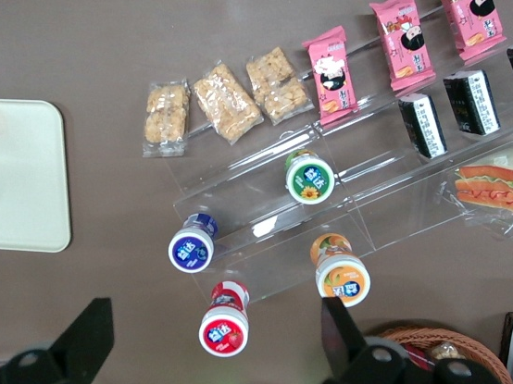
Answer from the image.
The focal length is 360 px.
Question: fingertips—the black box at (x=468, y=87) distance?
Answer: 40.4 centimeters

